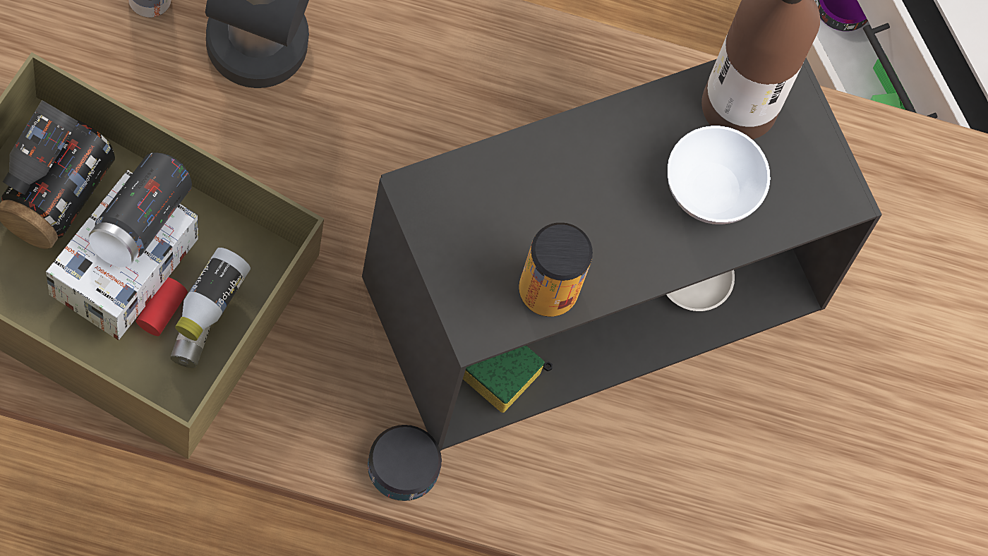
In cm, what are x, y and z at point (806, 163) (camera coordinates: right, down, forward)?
(35.2, -12.9, 342.3)

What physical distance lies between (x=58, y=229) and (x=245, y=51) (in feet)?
1.07

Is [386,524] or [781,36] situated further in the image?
[386,524]

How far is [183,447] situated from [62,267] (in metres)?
0.25

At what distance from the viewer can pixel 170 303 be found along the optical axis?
3.58 meters

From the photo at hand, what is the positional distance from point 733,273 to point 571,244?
494 mm

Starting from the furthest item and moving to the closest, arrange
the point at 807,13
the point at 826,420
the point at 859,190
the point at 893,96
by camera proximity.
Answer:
the point at 893,96 → the point at 826,420 → the point at 859,190 → the point at 807,13

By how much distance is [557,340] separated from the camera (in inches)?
143.42

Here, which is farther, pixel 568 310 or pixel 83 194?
pixel 83 194

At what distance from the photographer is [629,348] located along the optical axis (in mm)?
3649

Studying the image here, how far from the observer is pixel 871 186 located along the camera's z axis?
148.20 inches

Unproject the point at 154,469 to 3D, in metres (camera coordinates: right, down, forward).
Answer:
(-0.499, 0.282, 4.477)

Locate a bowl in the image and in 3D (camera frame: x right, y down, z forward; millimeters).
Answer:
[718,175], at (251, -115, 3402)

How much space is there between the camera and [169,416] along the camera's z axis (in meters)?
3.44

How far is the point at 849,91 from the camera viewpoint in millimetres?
4380

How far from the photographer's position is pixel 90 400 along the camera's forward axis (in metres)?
3.55

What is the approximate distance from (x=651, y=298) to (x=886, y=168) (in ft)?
1.82

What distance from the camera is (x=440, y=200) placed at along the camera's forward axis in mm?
3360
